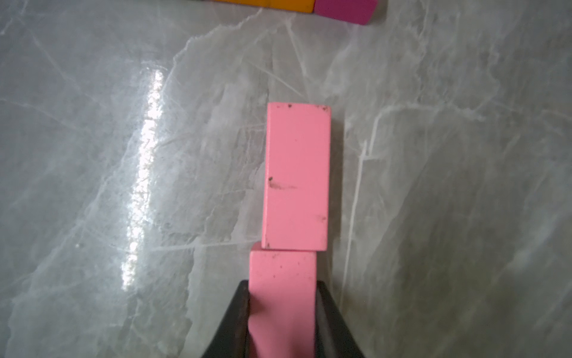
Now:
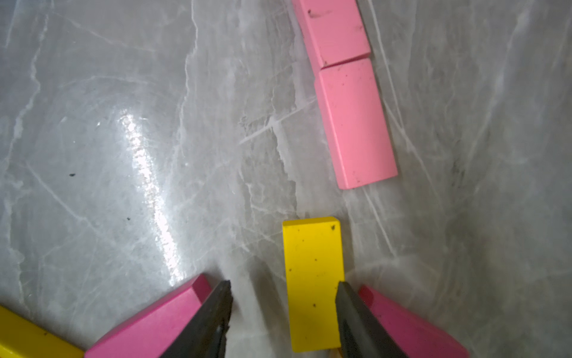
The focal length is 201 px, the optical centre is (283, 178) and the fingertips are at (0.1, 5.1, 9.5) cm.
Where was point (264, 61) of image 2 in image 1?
[218, 172]
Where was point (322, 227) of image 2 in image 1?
out of view
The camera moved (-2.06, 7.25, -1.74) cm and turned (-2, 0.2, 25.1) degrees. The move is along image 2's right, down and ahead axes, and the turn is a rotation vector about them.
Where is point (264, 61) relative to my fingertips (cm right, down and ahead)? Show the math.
In image 1: (218, 172)
Lens distortion: small
Corrected for the turn = (218, 172) rotated by (2, -0.2, -25.1) degrees = (219, 194)
Parallax in y = 194 - 61 = 133 px
Pixels from centre = 194 - 178 = 16 px
Depth = (focal length * move down - pixels from centre * move ahead) / parallax = (201 * 7.25 - 16 * (-1.74)) / 133 = (1457.25 - (-27.84)) / 133 = 1485.09 / 133 = 11.2 cm
Right of the camera: about -1.1 cm
Down from the camera: about -6.1 cm
Offset = (right, down, depth) - fingertips = (-1.1, -6.1, 11.2) - (0.1, 5.1, 9.5) = (-1.2, -11.2, 1.7) cm
Between the fingers? no
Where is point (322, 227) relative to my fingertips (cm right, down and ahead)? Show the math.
In image 1: out of view, so can't triangulate
Depth by eye: about 10.2 cm
Right of the camera: about 1.9 cm
Down from the camera: about 2.3 cm
Offset = (right, down, depth) - fingertips = (1.9, 2.3, 10.2) - (0.1, 5.1, 9.5) = (1.8, -2.8, 0.7) cm
Between the fingers? no
